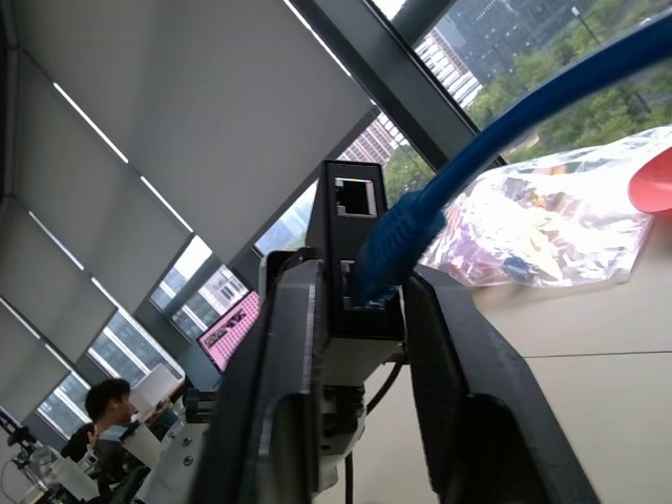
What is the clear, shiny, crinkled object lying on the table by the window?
A plastic bag
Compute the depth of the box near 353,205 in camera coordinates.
~4.6 inches
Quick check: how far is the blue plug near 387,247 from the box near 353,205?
~1.5 inches
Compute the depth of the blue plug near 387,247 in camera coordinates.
~3.1 inches
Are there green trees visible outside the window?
Yes, green trees can be seen through the window.
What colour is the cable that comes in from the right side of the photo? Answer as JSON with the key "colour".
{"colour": "blue"}
